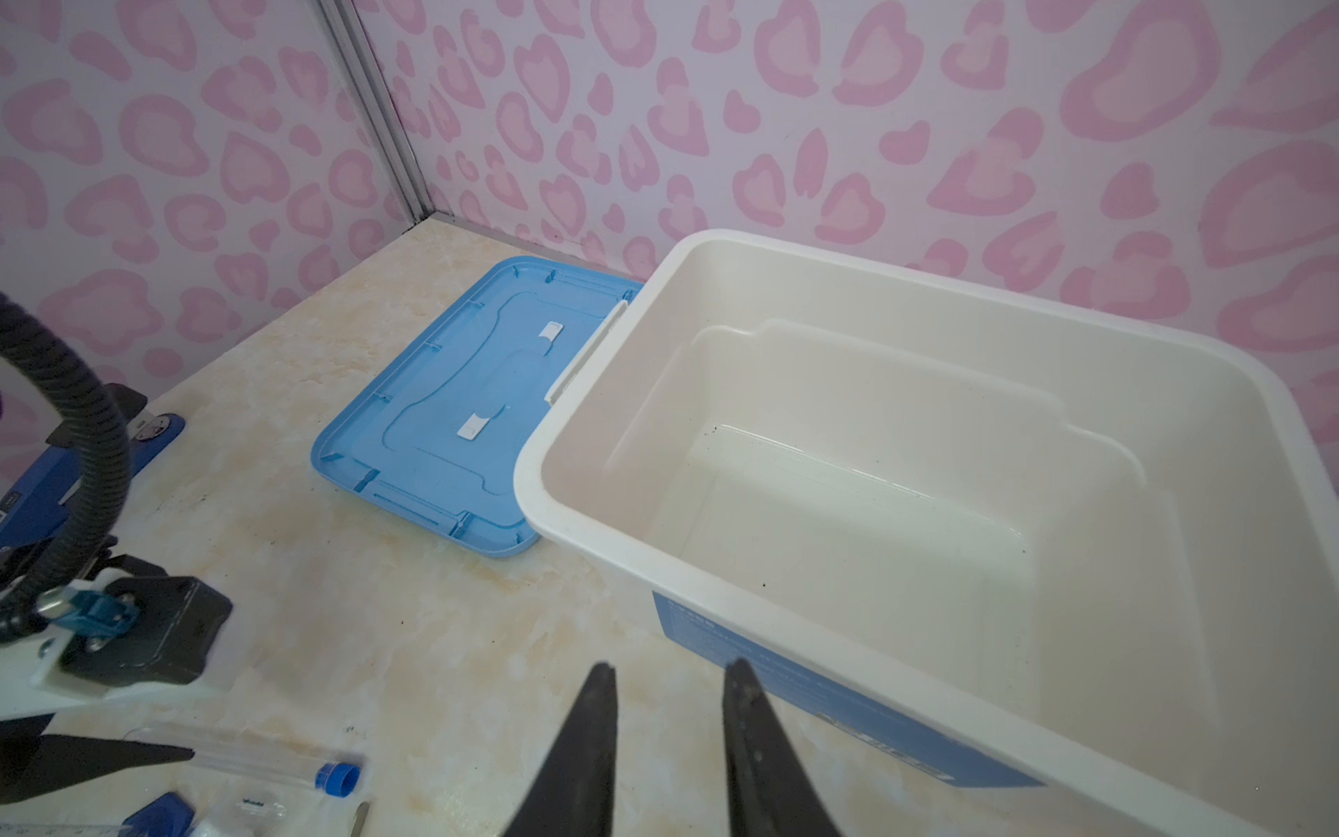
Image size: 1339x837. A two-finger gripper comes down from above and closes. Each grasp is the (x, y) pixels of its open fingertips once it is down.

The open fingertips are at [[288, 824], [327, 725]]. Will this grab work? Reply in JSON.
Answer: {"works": false, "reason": "misses"}

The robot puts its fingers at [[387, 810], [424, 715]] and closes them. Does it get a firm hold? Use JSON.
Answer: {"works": false, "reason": "misses"}

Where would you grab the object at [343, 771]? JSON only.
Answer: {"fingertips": [[326, 820], [356, 741]]}

